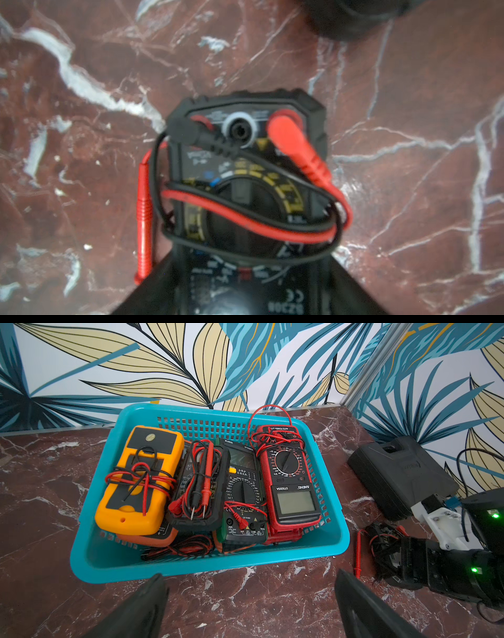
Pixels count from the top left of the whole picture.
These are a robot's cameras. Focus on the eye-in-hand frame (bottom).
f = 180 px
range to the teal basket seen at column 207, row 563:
0.21 m
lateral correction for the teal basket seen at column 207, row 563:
left
